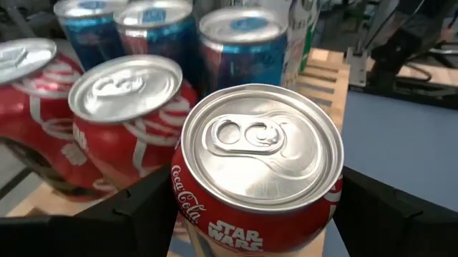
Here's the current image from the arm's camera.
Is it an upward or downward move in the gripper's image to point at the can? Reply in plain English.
In this camera frame, the fingers aim at the can once they move up.
